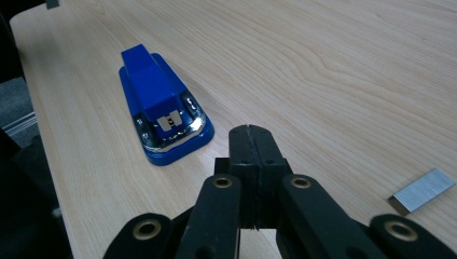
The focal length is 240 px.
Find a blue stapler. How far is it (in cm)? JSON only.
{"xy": [175, 130], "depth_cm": 17.6}
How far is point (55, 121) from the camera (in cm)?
22.8
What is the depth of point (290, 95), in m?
0.21
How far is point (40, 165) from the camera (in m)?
0.29
